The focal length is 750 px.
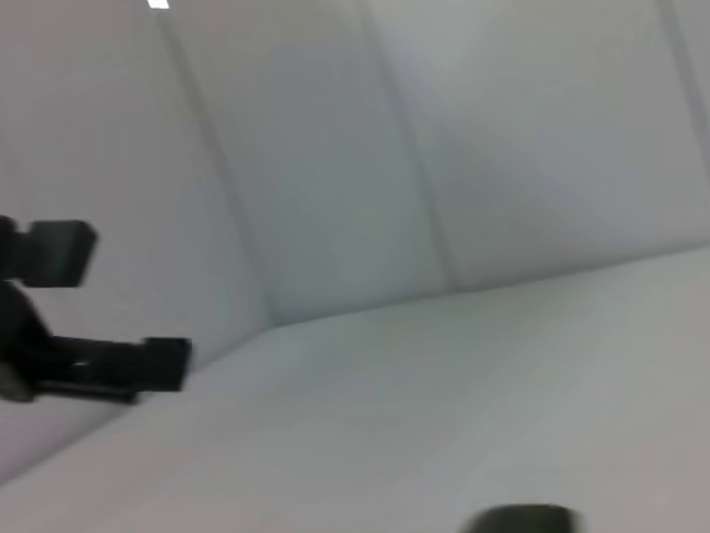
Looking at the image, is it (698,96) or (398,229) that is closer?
(698,96)

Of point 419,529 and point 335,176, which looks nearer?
point 419,529

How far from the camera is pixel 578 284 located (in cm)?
100.5

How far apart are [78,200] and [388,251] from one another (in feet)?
1.590

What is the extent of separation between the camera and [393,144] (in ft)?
3.849

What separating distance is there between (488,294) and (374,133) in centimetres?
31.0

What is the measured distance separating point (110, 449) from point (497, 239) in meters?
0.611

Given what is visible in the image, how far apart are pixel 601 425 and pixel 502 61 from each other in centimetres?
63.6

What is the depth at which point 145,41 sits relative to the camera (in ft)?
4.238

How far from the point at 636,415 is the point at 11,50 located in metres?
0.974

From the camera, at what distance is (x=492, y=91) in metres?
1.067

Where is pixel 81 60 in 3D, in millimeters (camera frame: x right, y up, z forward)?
(-427, 322, 1183)

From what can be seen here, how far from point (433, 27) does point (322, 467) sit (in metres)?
0.691

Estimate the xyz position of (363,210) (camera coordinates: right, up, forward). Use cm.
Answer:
(1.4, 9.3, 123.6)

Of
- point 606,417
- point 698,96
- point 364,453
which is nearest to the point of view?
point 606,417

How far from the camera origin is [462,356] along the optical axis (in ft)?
2.770

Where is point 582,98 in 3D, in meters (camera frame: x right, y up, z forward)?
(0.305, 0.225, 1.008)

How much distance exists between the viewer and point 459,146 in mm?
1117

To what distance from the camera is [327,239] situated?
1295mm

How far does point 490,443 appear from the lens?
0.586 metres

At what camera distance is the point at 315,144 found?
124.9 cm

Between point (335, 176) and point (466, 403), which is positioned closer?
point (466, 403)

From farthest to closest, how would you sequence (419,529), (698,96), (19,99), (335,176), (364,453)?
(335,176) > (19,99) > (698,96) > (364,453) > (419,529)
